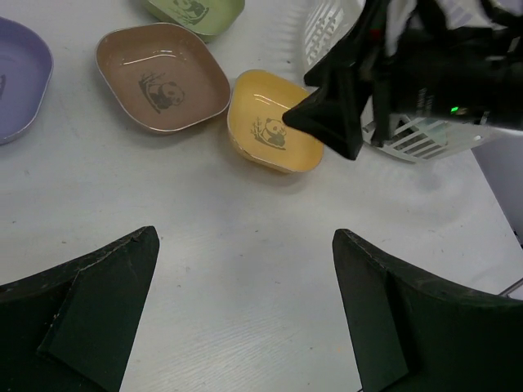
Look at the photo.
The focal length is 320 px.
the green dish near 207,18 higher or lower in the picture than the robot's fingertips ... higher
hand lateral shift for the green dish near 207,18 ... left 70 millimetres
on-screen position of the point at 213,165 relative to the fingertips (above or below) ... above
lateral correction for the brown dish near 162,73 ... left 118 millimetres
